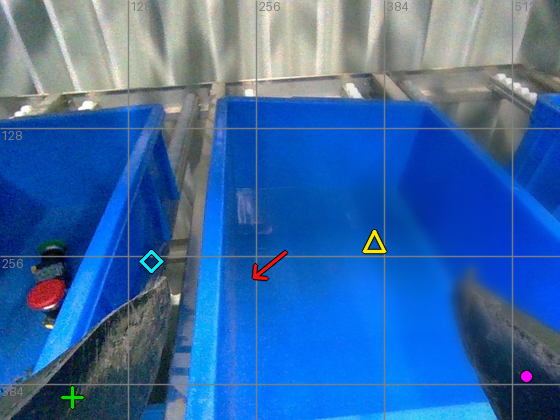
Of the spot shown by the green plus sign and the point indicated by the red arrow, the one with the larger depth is the point indicated by the red arrow.
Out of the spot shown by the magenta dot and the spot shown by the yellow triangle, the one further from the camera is the spot shown by the yellow triangle.
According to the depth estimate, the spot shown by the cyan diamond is 19 inches from the camera.
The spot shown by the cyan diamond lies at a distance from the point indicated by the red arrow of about 6 inches.
